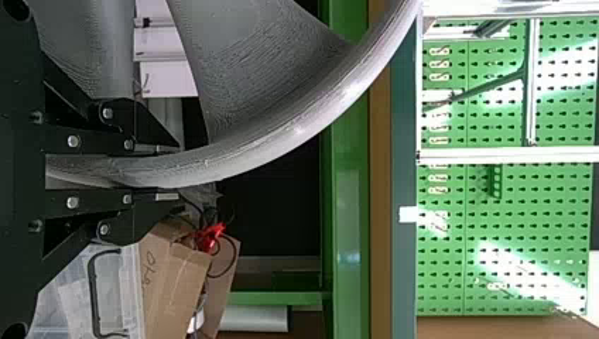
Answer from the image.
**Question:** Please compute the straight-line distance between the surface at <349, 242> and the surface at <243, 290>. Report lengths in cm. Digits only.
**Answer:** 82.8

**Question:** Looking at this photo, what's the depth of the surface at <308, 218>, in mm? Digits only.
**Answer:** 1316

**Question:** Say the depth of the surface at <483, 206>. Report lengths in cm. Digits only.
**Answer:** 123.2

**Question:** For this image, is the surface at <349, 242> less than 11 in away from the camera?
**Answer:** No.

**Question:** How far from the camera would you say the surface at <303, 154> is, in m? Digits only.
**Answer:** 1.281

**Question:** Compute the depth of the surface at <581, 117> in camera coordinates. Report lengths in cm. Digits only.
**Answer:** 119.9

